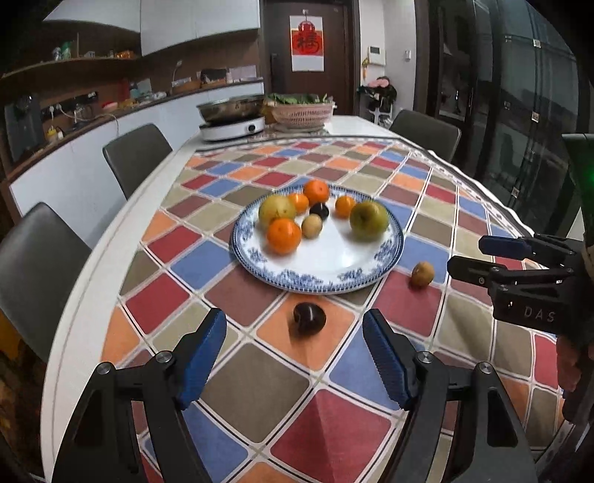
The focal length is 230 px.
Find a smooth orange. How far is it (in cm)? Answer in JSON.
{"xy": [283, 233], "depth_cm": 24.4}
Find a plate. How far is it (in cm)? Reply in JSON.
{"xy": [335, 262], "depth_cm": 25.0}
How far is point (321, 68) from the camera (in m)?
1.752
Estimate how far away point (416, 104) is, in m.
1.423
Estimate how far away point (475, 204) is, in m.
0.360
